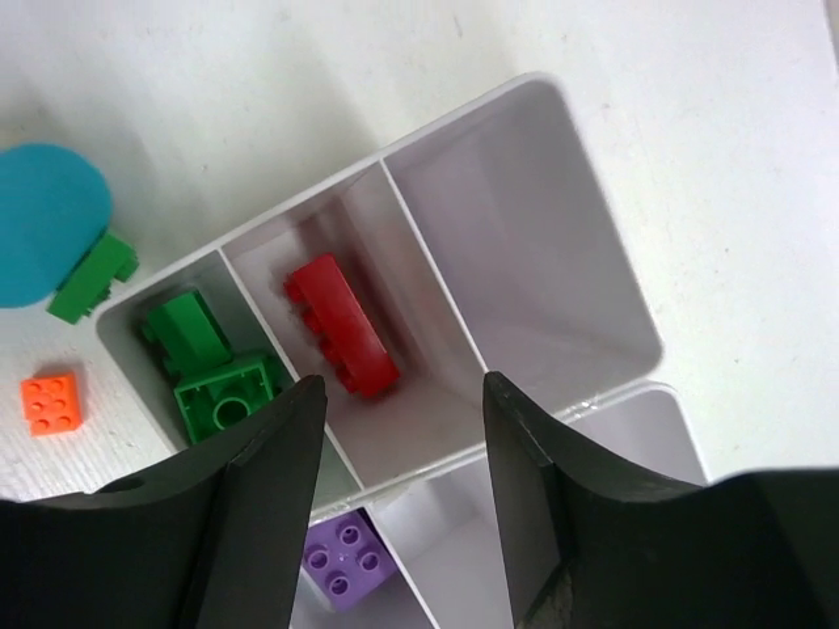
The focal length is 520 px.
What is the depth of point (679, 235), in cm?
32.5
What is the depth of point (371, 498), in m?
0.174
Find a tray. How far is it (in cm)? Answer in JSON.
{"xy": [459, 115], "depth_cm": 14.0}
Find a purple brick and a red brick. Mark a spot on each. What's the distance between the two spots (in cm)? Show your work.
Purple brick: at (344, 557), depth ~ 22.3 cm
Red brick: at (341, 328), depth ~ 22.6 cm
Gap across the image ~ 9.9 cm
Depth gap = 22.6 - 22.3 = 0.3 cm
Straight-line distance = sqrt(gap across the image**2 + depth gap**2) = sqrt(9.9**2 + 0.3**2) = 9.9 cm
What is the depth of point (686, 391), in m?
0.336
